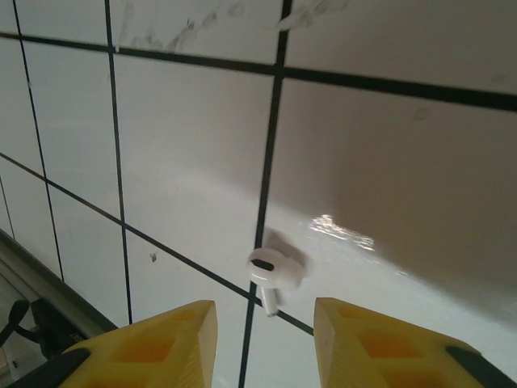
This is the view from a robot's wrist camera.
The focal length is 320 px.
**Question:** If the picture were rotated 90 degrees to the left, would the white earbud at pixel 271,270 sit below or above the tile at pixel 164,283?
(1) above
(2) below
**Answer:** 1

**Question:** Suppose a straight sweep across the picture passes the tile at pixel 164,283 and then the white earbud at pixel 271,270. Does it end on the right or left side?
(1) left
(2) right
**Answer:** 2

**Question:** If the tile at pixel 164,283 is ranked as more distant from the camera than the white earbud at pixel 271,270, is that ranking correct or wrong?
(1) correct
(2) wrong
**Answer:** 1

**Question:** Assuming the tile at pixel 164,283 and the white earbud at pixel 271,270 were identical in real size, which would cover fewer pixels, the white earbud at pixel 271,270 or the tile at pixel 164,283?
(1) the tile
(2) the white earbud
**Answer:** 1

